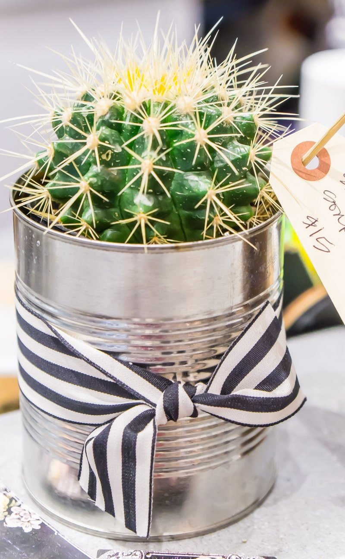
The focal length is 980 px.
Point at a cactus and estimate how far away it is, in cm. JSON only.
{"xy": [154, 146], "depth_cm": 35.1}
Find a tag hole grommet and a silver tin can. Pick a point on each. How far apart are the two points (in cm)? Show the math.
Tag hole grommet: at (303, 169), depth ≈ 37.6 cm
Silver tin can: at (165, 341), depth ≈ 36.1 cm
Difference in the image plane ≈ 8.4 cm
Depth difference = 37.6 − 36.1 = 1.5 cm
Straight-line distance = √(difference in the image plane² + depth difference²) = √(8.4² + 1.5²) = 8.5 cm
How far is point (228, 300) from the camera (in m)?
0.368
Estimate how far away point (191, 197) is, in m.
0.350
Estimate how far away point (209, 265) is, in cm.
35.7
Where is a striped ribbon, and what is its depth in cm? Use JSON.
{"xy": [148, 400], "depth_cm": 36.3}
